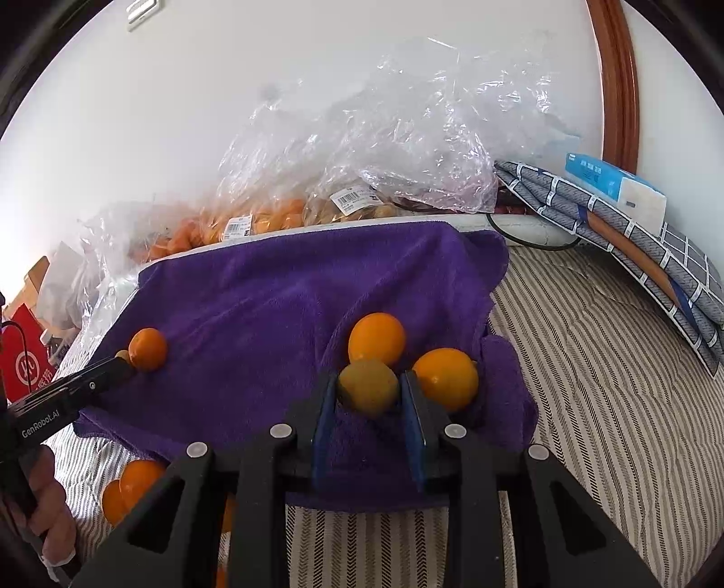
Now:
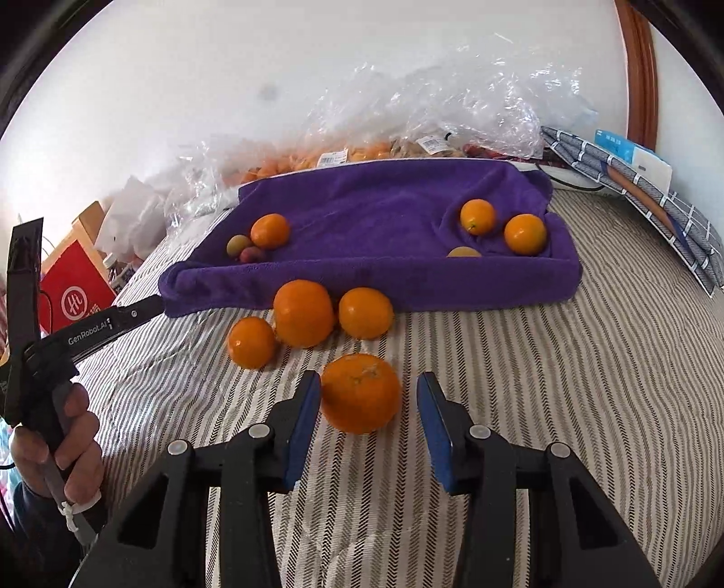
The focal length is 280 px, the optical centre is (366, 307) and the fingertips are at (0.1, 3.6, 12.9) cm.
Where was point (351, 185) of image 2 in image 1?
[245, 271]
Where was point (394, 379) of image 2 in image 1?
out of view
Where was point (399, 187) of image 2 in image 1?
[298, 273]
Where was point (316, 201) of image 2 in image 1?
[206, 293]
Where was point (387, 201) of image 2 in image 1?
[277, 299]
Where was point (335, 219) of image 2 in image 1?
[216, 328]
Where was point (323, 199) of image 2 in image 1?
[214, 291]
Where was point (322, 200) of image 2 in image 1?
[212, 293]
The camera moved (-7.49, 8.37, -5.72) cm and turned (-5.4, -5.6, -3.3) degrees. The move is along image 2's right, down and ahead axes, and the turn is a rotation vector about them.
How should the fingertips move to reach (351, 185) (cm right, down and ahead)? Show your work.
Same point in image 1: (245, 271)
Lens distortion: too large to triangulate
Depth ≈ 31.9 cm
Right of the camera ≈ -1.9 cm
Down from the camera ≈ -15.0 cm
From the fingertips = (right, down, depth) - fingertips = (-1.9, -15.0, 31.9) - (0.1, 3.6, 12.9) = (-2.0, -18.6, 19.0) cm
Is that point where the fingertips would close? no
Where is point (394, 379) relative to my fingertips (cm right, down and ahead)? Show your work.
Same point in image 1: out of view, so can't triangulate
Depth ≈ 12.6 cm
Right of the camera = (x - centre x) · depth / focal length = (394 - 366) · 12.6 / 280 = 1.3 cm
Down from the camera = (y - centre y) · depth / focal length = (379 - 307) · 12.6 / 280 = 3.2 cm
From the fingertips = (right, down, depth) - fingertips = (1.3, 3.2, 12.6) - (0.1, 3.6, 12.9) = (1.2, -0.4, -0.3) cm
Is that point where the fingertips would close? yes
